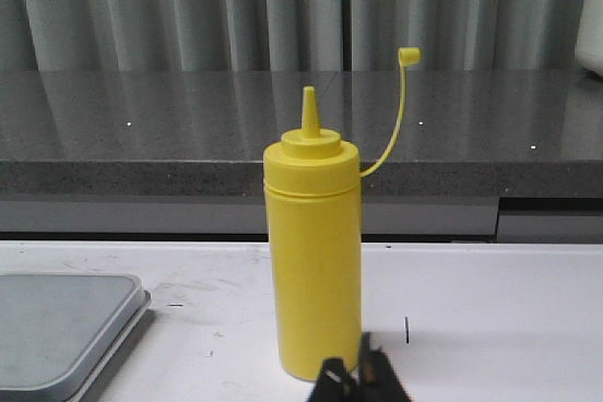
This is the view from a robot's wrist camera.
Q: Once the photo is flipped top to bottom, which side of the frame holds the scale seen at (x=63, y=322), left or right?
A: left
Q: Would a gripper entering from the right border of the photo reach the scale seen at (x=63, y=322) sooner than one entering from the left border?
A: no
